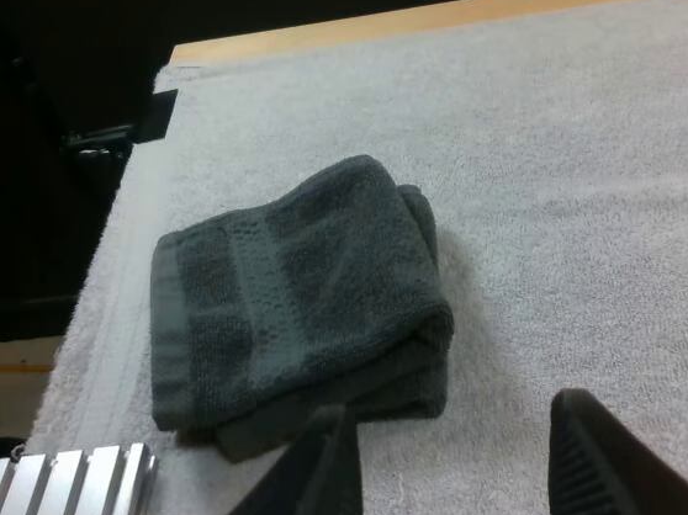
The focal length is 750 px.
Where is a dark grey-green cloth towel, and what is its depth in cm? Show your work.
Position in the image: (297, 303)
Edges: (152, 339), (438, 277)
Span in pixels = √((438 − 152)² + (339 − 277)²) = 293 px
Physical span ≈ 14.1 cm
Distance = focal length × physical span ÷ span in pixels = 750 × 14.1 ÷ 293 = 36.1 cm
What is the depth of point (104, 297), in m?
0.47
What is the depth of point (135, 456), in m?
0.36
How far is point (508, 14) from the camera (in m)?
0.63
